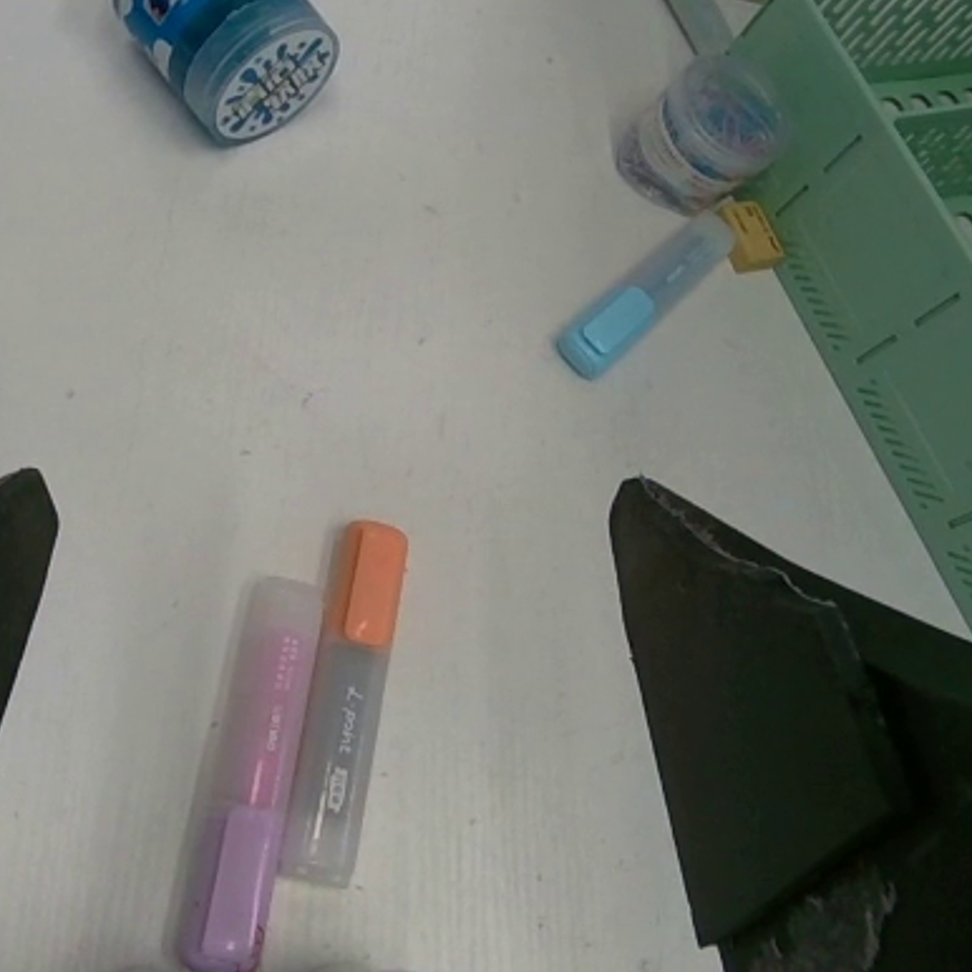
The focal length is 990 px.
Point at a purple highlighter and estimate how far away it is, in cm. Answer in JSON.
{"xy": [222, 920], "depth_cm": 27.9}
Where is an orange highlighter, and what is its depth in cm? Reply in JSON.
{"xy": [361, 615], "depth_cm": 32.9}
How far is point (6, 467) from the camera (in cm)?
33.4
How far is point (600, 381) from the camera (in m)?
0.420
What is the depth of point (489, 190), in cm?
45.0
